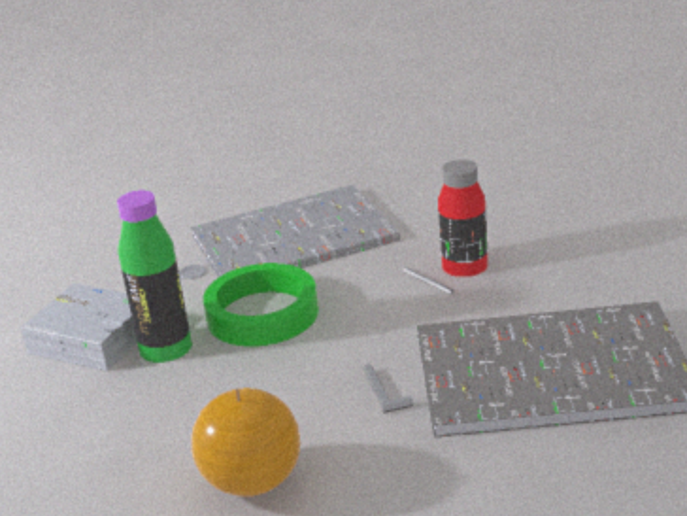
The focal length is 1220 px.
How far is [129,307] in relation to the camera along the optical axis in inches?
41.54

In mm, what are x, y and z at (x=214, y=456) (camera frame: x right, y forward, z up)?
(-88, 831, -135)

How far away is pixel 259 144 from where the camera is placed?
1398mm

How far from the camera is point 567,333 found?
0.986m

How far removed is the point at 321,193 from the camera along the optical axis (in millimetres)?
1253

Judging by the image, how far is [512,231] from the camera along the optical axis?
1.165 meters

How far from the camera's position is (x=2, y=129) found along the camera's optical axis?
151.3 centimetres

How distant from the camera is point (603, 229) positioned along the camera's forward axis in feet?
3.777

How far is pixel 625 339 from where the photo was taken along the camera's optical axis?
38.24 inches

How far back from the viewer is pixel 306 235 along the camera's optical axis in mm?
1178

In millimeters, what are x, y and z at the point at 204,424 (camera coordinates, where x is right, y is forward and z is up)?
(-96, 842, -115)
